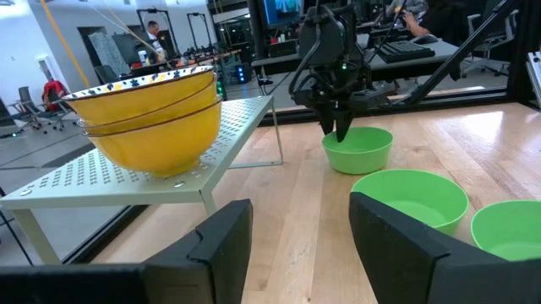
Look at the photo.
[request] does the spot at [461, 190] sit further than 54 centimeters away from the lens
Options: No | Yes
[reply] No
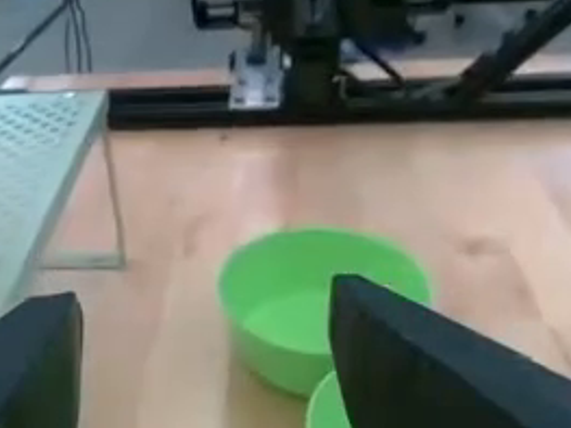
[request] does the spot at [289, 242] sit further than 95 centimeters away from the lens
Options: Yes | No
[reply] No
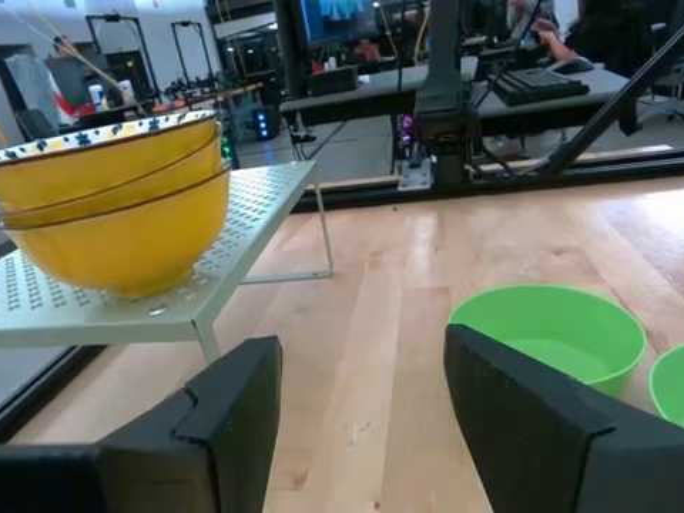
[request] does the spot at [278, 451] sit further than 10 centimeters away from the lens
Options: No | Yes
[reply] Yes
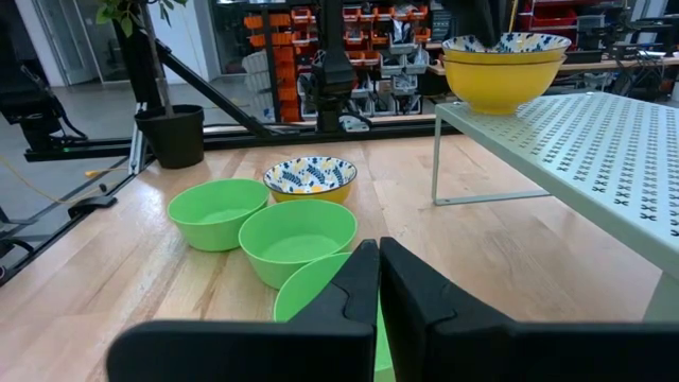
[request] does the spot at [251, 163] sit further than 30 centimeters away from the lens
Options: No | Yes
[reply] Yes
